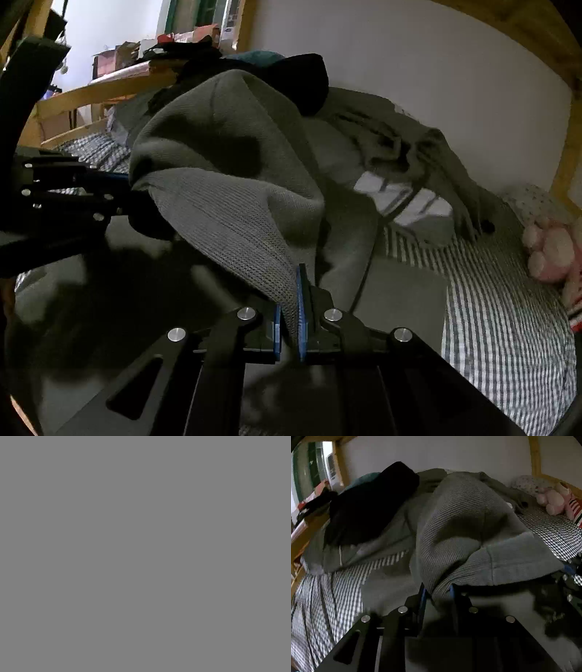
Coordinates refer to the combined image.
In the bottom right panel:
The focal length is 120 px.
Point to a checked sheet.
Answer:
(328,601)

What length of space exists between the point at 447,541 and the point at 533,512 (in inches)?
23.23

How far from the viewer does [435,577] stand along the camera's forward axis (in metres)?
0.10

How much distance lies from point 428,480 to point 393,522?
13.00 inches

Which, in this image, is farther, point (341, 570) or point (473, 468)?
point (473, 468)

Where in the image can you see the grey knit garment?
[460,522]

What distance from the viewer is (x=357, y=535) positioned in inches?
12.66

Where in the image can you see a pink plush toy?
(553, 500)

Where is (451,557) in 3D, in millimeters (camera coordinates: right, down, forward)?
(13, 3, 103)

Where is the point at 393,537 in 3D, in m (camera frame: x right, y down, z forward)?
(-0.124, -0.048, 0.331)

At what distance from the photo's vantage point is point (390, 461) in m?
0.77

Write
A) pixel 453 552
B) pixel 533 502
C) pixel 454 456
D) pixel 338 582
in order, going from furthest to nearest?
pixel 454 456 > pixel 533 502 > pixel 338 582 > pixel 453 552

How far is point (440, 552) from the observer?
10.5 centimetres

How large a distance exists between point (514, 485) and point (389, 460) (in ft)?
3.85

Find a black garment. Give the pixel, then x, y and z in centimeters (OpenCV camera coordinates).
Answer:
(371, 506), at (-21.1, -15.5, 33.3)

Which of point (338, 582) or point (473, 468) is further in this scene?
point (473, 468)

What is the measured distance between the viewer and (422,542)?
0.11m

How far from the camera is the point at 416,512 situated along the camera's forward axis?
13.50 inches

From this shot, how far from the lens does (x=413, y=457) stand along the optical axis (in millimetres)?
777

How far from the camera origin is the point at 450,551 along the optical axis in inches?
4.09

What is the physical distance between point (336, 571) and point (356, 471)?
1.02 metres
